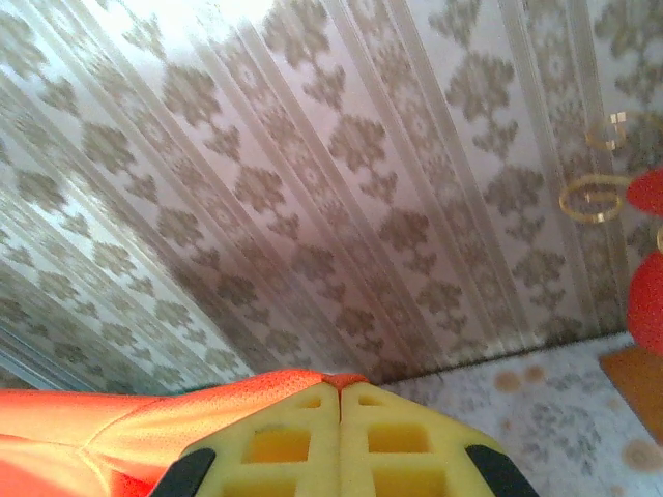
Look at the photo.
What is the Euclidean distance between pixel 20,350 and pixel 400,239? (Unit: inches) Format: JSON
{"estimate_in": 30.1}
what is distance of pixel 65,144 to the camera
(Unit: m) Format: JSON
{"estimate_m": 0.502}
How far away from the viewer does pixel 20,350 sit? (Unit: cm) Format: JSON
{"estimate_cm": 77.5}
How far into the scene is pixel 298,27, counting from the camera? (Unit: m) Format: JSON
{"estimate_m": 0.394}
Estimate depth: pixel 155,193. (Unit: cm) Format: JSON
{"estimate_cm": 53.6}
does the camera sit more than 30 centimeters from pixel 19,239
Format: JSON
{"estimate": true}
